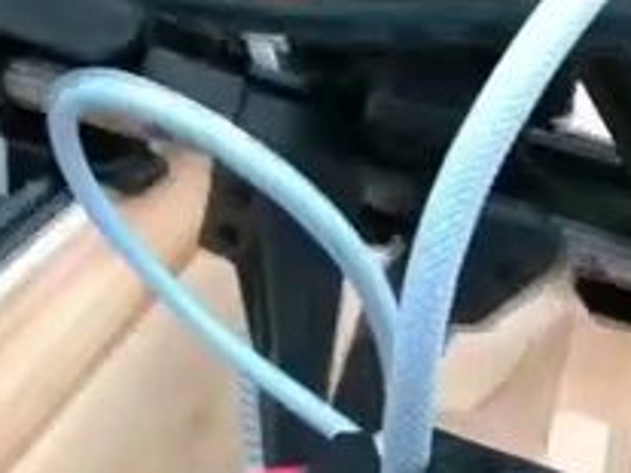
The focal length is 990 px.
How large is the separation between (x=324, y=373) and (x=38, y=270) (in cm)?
15.2

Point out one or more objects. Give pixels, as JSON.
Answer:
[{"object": "braided cable", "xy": [403, 434]}]

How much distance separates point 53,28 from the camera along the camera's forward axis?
193 millimetres

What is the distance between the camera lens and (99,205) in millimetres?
158

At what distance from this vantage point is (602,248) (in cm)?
22.7

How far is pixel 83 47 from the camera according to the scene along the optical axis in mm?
193

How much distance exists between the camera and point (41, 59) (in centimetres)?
19.9

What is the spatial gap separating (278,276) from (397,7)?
69 millimetres

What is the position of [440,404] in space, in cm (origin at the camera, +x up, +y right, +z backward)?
(-5.2, 3.8, -30.3)

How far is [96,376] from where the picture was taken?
0.29 metres

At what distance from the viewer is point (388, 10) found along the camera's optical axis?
0.16 meters

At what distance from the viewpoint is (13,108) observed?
0.22m

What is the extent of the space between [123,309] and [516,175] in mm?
145

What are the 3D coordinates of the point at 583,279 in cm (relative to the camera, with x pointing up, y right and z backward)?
(-1.1, 6.5, -24.3)
